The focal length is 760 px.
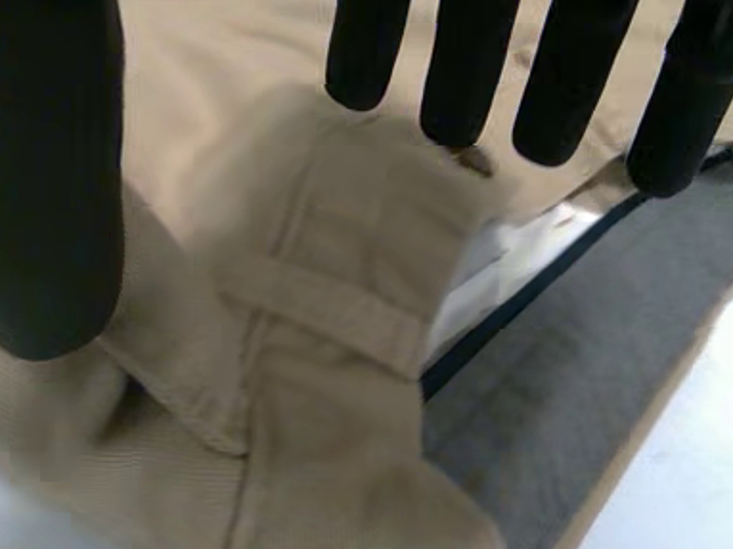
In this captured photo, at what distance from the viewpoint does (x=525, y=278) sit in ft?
0.721

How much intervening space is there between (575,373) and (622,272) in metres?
0.047

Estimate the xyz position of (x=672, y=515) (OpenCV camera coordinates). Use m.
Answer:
(0.079, 0.063, 0.193)

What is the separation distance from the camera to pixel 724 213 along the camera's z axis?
27.8 cm

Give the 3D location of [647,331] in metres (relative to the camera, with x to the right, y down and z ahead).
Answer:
(0.084, 0.017, 0.225)

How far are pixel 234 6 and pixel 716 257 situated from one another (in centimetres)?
18.2

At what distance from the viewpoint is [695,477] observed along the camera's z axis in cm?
20.1

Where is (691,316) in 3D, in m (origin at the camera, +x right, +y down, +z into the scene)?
(0.103, 0.013, 0.238)

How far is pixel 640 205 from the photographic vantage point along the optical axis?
0.846 feet

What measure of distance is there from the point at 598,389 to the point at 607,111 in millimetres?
113

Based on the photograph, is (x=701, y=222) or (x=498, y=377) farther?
(x=701, y=222)

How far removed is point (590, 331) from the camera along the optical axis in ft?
0.707

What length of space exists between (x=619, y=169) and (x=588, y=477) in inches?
4.69

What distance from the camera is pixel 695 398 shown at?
217mm

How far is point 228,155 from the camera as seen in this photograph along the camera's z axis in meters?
0.199

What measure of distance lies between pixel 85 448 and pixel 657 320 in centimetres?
16.6

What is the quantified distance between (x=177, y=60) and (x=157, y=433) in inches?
4.35

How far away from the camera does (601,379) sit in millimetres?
207

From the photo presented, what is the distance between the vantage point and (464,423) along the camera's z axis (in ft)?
0.619
